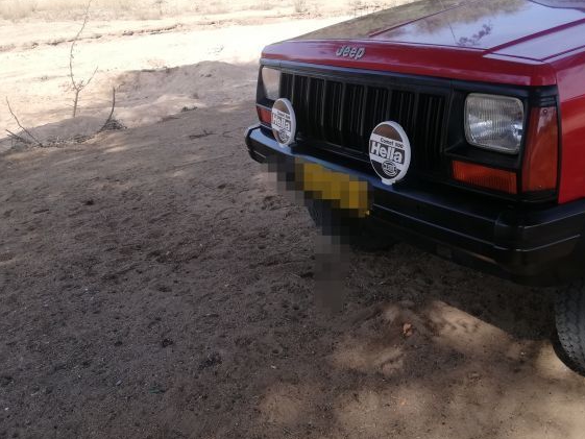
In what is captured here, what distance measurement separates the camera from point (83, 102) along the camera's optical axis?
10.9 meters

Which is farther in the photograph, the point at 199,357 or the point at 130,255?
the point at 130,255

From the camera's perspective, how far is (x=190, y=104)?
1009 cm

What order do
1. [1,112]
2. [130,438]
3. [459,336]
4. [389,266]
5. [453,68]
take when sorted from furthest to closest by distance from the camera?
[1,112], [389,266], [459,336], [130,438], [453,68]

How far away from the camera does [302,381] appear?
2.63m

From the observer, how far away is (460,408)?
239 cm

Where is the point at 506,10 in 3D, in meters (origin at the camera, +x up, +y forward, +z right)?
(0.91, 2.52, 0.93)

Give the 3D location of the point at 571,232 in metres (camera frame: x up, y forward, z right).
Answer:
(-0.04, 1.86, 0.91)

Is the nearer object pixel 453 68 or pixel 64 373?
pixel 453 68

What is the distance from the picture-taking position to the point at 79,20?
74.4ft

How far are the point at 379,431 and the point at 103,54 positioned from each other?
14344mm

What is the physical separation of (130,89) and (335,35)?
9611 mm

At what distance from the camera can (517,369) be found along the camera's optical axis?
2566mm

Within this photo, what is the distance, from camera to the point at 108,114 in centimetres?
985

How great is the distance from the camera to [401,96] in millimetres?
2224

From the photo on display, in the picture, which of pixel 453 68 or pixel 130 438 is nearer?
pixel 453 68

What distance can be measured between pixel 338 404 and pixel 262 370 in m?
0.41

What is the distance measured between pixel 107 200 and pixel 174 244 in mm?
1327

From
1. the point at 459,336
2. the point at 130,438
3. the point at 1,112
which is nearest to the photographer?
the point at 130,438

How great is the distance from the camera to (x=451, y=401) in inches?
95.5

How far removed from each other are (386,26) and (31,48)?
16.0 meters

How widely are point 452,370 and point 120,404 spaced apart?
146cm

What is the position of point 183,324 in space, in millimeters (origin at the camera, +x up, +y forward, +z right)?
(-551, 3135, -569)
